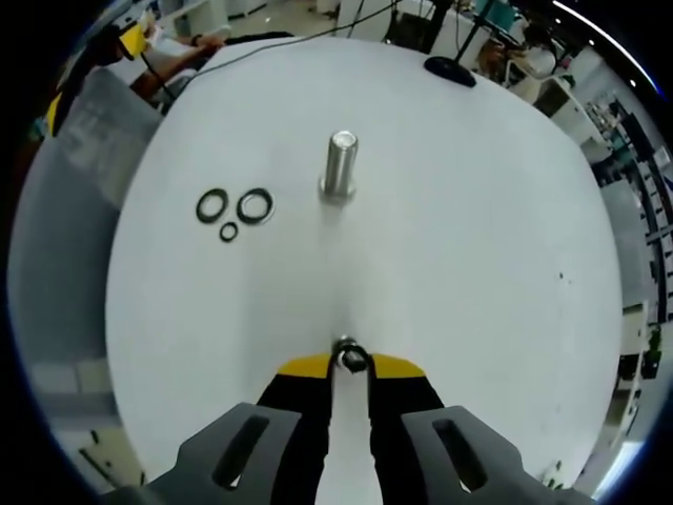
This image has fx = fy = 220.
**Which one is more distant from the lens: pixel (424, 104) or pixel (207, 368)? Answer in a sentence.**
Of the two, pixel (424, 104) and pixel (207, 368), the farther is pixel (424, 104).

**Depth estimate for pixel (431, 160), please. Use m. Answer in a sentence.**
The depth of pixel (431, 160) is 0.211 m.

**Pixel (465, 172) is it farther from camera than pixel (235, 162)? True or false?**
true

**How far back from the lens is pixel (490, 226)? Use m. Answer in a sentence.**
The estimated depth of pixel (490, 226) from the camera is 0.201 m.

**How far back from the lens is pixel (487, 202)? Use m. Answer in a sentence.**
Pixel (487, 202) appears at a camera distance of 0.208 m.

